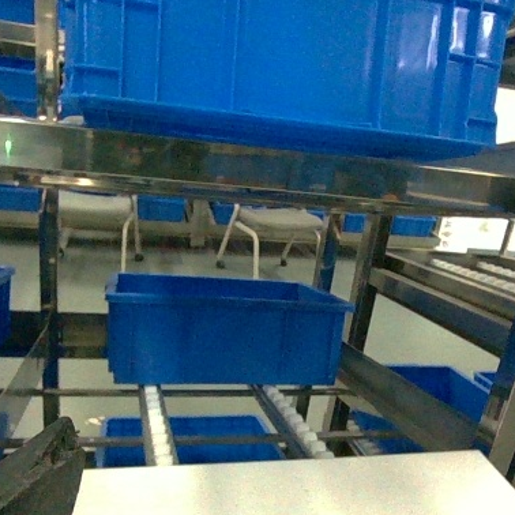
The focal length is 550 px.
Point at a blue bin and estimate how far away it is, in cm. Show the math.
Pixel: (180, 330)
Opposite edges: (107, 327), (341, 339)
Apparent size = sqrt((341 - 107)^2 + (339 - 327)^2) = 234 px
Actual size: about 45.7 cm
Distance = focal length * actual size / apparent size = 550 * 45.7 / 234 = 107.4 cm
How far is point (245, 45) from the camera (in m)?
0.453
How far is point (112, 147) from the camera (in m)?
0.459
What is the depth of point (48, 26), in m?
1.041
